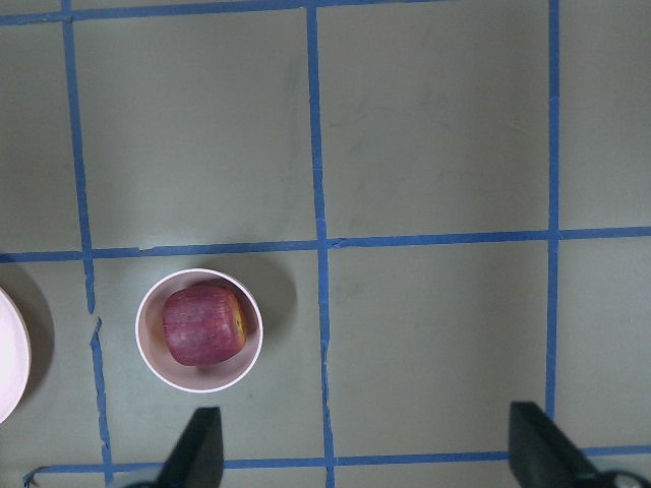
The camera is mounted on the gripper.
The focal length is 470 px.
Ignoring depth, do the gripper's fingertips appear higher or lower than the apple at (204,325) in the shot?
lower
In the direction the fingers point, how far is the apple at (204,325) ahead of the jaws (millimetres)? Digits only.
263
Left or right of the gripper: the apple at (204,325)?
left
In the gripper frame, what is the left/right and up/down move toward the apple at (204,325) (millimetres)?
125 to the left; 43 down
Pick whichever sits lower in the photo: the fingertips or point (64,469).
point (64,469)
